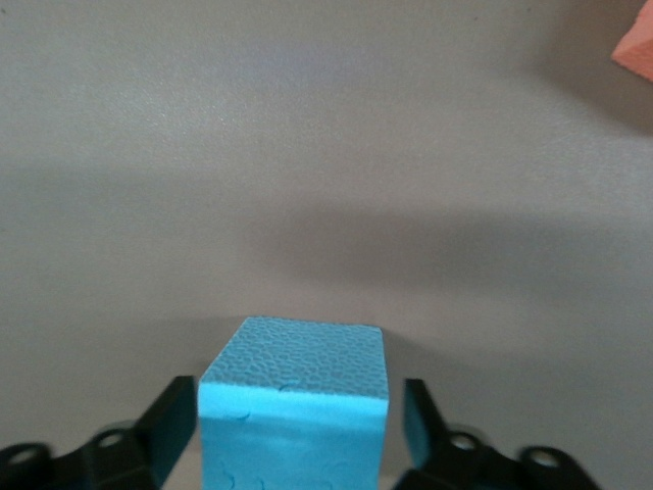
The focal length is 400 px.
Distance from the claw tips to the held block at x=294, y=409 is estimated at 4.6 cm.
